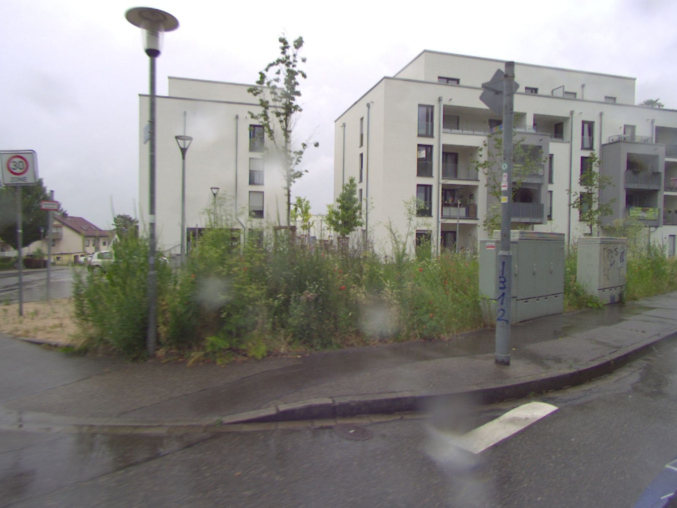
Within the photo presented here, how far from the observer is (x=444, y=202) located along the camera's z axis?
35.4 meters

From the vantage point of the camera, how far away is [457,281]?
360 inches

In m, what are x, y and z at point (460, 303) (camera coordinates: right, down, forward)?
(2.11, 0.83, 7.80)

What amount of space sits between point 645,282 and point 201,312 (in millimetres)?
13878

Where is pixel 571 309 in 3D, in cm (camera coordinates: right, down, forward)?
(495, 113, 967)

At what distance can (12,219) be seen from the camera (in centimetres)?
4613

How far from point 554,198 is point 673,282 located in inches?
879

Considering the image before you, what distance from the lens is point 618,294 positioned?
11497 mm

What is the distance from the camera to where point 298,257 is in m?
6.94

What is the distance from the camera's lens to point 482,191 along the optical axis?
35.2m

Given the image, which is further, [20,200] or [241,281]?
[20,200]

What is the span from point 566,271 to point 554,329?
122 cm

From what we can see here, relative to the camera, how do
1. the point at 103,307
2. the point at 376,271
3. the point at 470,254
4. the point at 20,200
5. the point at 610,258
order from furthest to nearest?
the point at 20,200
the point at 610,258
the point at 470,254
the point at 376,271
the point at 103,307

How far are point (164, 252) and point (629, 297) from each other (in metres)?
11.7

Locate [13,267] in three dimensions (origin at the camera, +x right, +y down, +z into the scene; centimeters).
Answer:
(-3167, 124, 4216)

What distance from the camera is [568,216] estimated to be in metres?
37.6

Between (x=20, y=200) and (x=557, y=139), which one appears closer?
(x=557, y=139)

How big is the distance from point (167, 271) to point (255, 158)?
35.6 metres

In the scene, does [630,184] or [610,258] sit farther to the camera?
[630,184]

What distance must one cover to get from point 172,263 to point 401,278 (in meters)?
3.82

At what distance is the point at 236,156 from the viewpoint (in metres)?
39.5

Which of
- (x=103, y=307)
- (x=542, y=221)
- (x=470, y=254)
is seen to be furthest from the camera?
(x=542, y=221)

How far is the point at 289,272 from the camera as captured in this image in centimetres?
657
